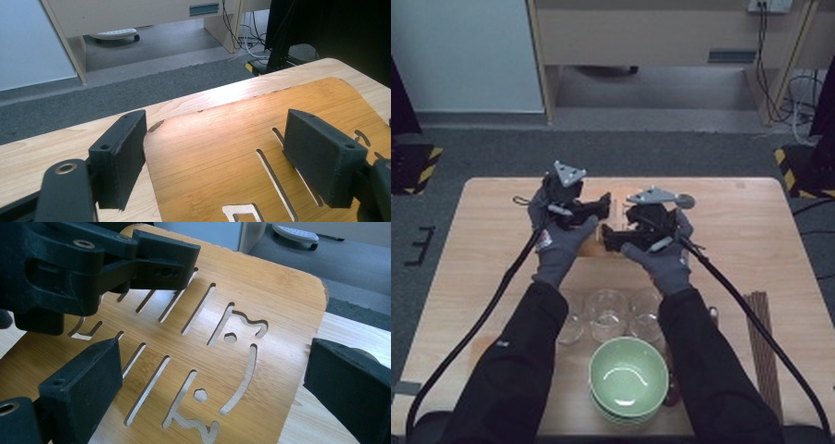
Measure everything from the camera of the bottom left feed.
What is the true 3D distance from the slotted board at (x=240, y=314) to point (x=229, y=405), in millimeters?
~41mm
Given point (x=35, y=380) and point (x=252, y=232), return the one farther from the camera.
I think point (x=252, y=232).
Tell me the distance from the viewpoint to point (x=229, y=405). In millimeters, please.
Looks like 80mm.
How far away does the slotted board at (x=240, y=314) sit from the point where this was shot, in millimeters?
Depth: 95mm.
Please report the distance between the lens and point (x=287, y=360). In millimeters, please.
Estimated at 83mm.
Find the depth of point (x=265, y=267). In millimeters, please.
100mm or so.
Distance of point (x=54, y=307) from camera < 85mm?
Yep
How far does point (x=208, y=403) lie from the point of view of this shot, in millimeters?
I'd say 81mm.
